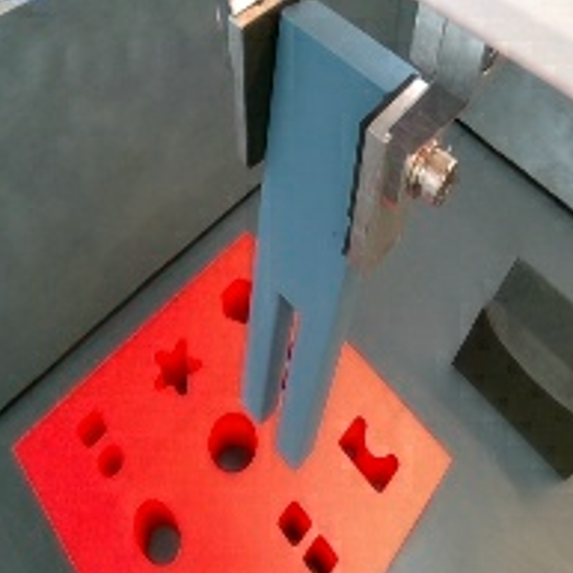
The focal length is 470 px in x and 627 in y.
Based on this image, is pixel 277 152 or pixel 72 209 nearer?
pixel 277 152

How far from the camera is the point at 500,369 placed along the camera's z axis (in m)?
0.402

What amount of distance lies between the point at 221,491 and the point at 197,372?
0.074 metres

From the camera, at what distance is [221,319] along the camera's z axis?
15.39 inches

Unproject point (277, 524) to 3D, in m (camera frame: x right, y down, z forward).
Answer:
(-0.006, 0.123, 0.322)

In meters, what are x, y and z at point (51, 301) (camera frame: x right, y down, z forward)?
(-0.206, 0.010, 0.405)

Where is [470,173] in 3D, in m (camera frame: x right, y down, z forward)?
(0.224, -0.103, 0.563)

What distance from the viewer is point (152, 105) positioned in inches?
17.54

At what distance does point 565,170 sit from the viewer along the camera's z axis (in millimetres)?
541

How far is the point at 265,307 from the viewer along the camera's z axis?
0.188 metres

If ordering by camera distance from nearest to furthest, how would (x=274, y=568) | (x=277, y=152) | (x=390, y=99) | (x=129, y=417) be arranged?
1. (x=390, y=99)
2. (x=277, y=152)
3. (x=274, y=568)
4. (x=129, y=417)

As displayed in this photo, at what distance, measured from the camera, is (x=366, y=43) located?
0.416 feet

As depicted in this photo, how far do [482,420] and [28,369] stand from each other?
40.3 cm

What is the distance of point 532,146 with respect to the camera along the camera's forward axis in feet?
1.830

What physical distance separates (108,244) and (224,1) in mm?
339

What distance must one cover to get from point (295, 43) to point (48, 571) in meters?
0.349

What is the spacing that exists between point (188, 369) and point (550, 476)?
12.54 inches

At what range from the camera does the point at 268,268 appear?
176mm

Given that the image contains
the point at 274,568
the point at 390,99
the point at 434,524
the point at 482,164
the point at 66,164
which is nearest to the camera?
the point at 390,99

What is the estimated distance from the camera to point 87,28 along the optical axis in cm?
40.6

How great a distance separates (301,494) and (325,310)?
0.653ft

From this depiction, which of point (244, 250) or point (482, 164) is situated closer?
point (244, 250)

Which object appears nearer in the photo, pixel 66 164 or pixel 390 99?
pixel 390 99
